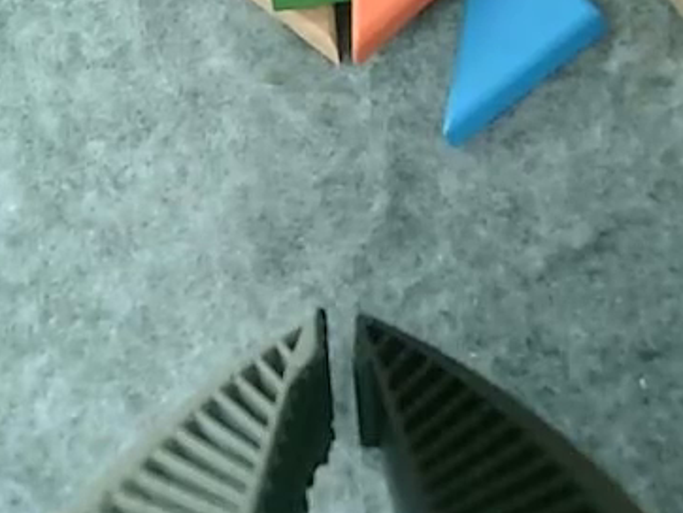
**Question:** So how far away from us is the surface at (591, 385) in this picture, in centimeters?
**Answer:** 13.4 cm.

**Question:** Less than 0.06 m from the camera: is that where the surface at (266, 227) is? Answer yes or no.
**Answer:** No.

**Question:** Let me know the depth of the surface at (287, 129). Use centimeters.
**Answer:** 15.1 cm.

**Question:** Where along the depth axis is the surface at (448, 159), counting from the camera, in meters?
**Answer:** 0.142 m.

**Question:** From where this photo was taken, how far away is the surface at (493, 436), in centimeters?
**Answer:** 9.9 cm.

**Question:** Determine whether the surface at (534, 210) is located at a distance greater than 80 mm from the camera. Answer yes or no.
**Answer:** Yes.

